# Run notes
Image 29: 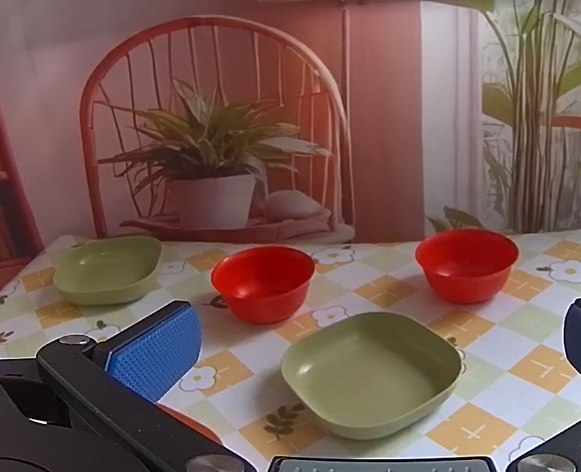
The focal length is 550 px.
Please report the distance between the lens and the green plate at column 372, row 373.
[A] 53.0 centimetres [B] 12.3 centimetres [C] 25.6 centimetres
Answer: A
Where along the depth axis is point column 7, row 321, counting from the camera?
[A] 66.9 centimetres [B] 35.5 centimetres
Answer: A
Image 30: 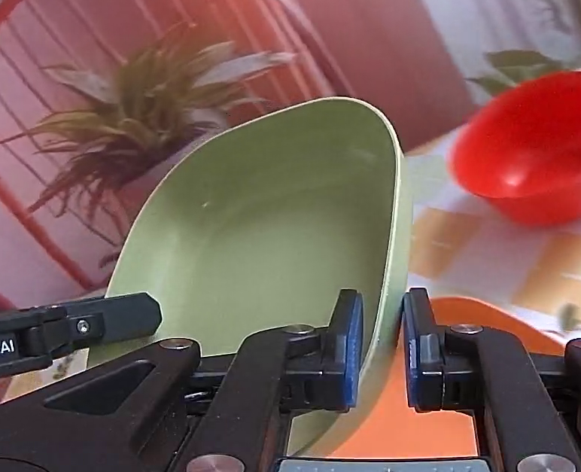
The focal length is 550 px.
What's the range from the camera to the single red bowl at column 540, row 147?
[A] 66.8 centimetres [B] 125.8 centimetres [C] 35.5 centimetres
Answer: C
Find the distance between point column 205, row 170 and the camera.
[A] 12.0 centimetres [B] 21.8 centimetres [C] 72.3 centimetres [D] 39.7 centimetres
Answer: B
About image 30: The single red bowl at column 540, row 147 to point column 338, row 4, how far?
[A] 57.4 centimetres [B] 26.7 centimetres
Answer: B
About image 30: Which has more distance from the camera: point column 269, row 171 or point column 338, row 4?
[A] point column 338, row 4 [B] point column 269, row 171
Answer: A
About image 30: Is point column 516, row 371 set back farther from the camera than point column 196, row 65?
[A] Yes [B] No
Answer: B
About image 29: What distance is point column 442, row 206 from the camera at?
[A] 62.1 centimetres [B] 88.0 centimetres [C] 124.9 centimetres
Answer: B
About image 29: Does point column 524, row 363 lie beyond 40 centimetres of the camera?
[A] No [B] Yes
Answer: B
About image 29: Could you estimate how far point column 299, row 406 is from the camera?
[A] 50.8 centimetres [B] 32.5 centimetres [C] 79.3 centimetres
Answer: A
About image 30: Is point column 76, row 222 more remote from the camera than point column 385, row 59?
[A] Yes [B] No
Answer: A
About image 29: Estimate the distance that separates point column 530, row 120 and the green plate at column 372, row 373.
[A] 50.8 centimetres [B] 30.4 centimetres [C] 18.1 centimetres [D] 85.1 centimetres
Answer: A
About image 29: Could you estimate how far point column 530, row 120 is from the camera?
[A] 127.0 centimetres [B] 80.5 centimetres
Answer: B
